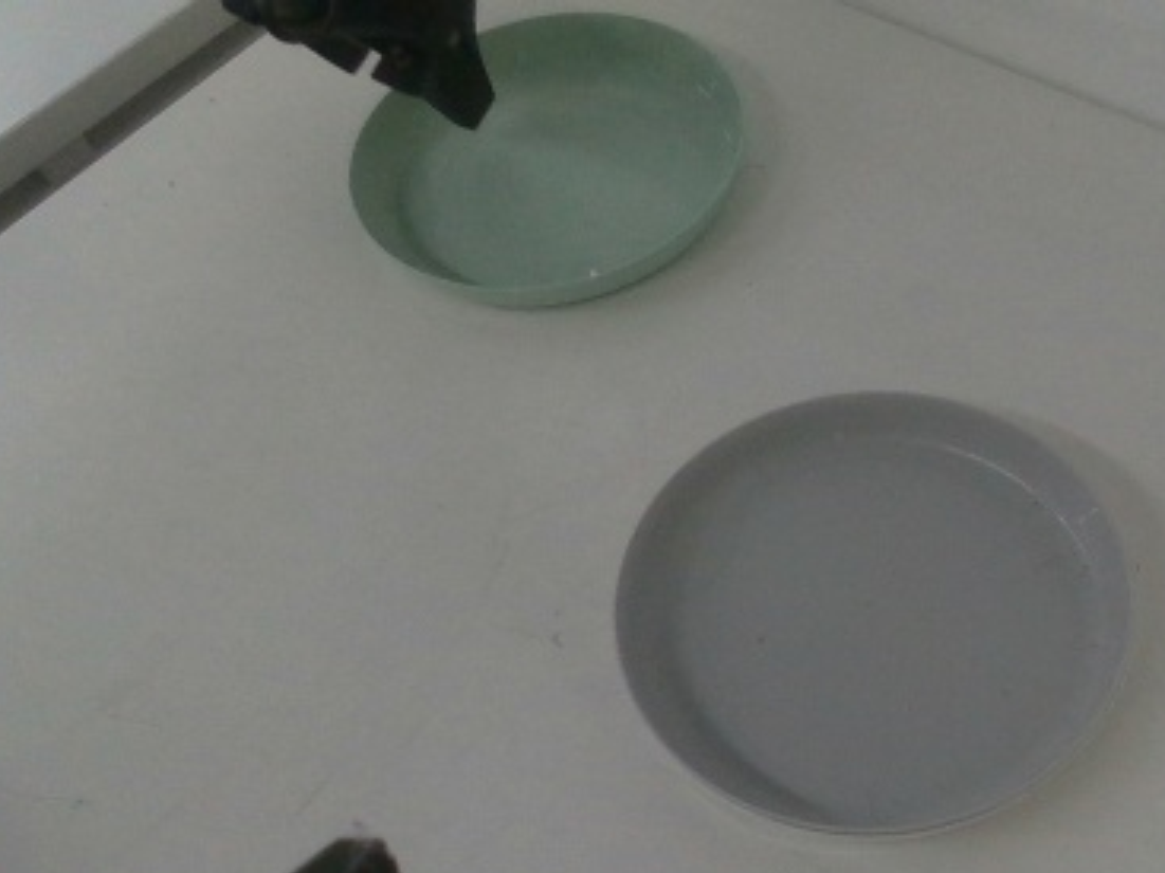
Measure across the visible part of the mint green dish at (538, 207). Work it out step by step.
Actual size ≈ 18.0 cm
Edges: (404, 262), (713, 56)
Size in pixels = sqrt((713 - 404)^2 + (262 - 56)^2) = 371 px
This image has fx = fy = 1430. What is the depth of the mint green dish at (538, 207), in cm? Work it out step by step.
Depth = focal length * actual size / size in pixels = 1430 * 18.0 / 371 = 69.4 cm
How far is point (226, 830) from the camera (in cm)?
50.9
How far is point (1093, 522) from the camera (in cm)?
53.6
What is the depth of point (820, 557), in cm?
54.7
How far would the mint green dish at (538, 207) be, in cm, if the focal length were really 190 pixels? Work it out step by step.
Depth = focal length * actual size / size in pixels = 190 * 18.0 / 371 = 9.2 cm
